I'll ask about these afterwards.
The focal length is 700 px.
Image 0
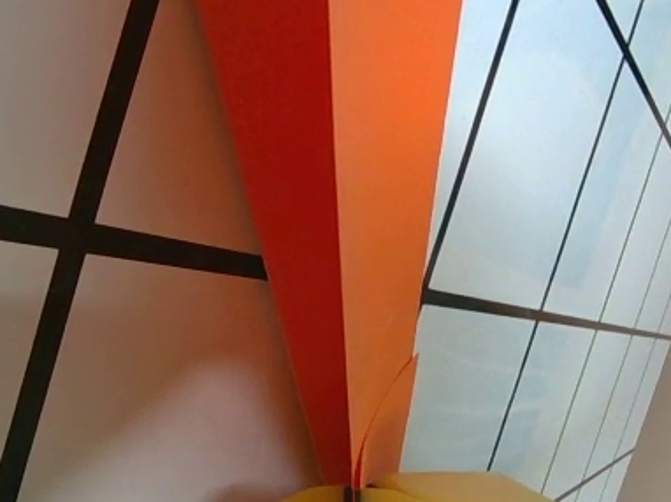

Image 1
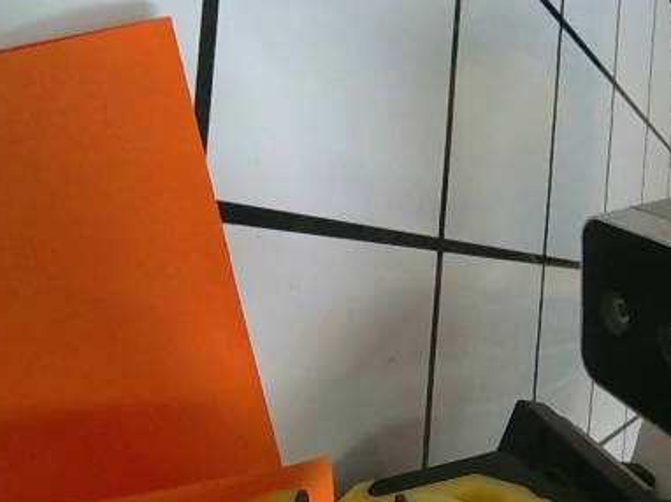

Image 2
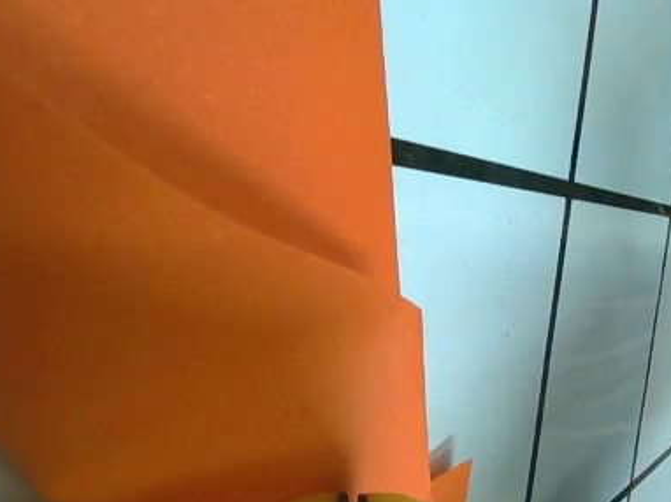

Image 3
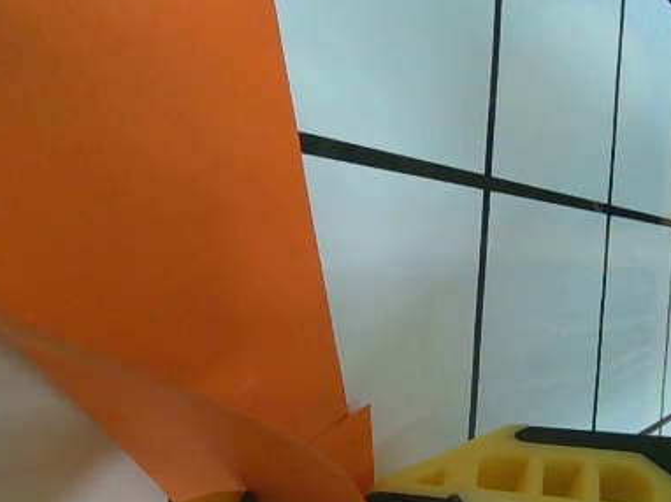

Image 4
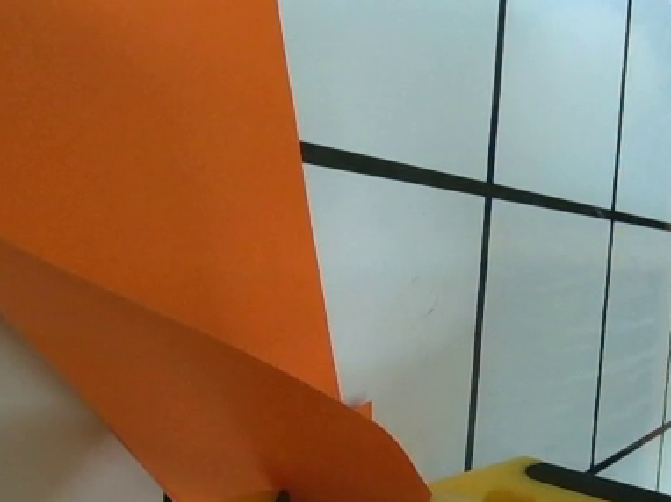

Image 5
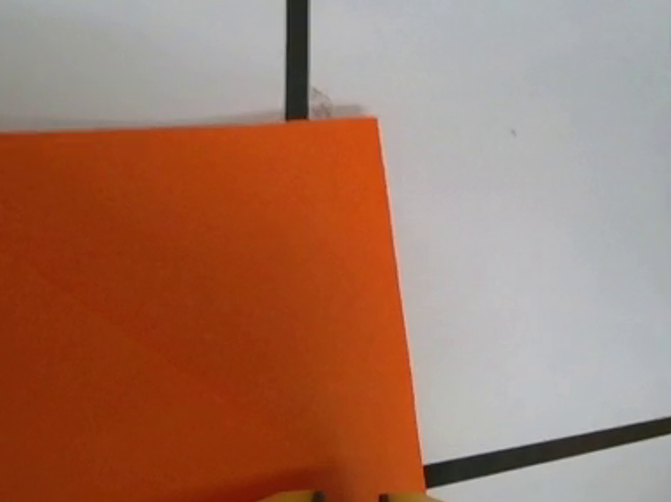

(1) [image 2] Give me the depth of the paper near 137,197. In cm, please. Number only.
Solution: 6.8
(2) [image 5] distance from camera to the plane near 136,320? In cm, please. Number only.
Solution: 8.1
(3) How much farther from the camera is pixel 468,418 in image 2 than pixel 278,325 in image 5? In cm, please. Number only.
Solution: 4.4
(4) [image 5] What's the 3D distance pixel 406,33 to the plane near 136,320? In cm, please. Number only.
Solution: 6.2
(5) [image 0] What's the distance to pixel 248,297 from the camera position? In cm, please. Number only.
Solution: 11.7
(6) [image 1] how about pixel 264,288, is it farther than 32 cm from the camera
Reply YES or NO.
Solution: NO
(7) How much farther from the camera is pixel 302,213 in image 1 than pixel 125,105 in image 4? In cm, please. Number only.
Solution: 4.6
